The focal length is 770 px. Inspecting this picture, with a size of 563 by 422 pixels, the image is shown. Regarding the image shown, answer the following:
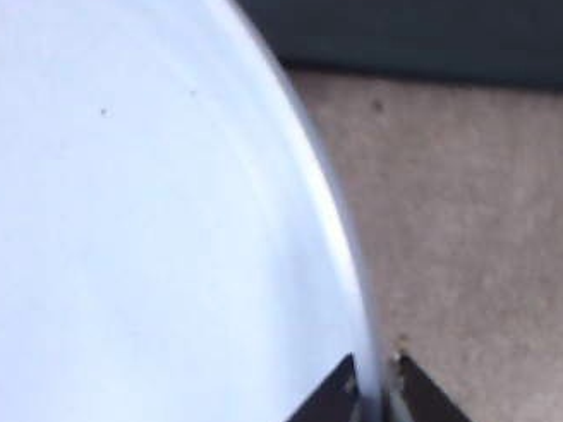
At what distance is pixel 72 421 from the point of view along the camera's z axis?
0.192m

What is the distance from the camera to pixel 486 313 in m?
0.279

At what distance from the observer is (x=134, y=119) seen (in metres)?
0.159

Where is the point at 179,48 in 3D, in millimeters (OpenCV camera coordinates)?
(-19, -30, 147)

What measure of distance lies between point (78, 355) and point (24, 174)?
0.143 ft

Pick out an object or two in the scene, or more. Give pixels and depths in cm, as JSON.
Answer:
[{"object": "blue plate", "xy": [55, 211], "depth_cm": 17.9}]

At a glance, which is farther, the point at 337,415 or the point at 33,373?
the point at 33,373

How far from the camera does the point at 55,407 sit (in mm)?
194

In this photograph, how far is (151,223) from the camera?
0.166 m

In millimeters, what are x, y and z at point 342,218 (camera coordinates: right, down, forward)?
(9, 1, 116)

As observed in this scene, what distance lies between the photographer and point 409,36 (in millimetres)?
308

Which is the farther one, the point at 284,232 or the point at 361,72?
the point at 361,72

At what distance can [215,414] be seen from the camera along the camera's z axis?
170mm

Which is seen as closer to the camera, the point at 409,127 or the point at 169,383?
the point at 169,383

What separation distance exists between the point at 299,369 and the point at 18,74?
0.086 meters

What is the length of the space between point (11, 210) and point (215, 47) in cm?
7.2

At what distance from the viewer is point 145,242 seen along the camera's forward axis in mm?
169

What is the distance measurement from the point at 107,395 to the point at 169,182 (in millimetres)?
57
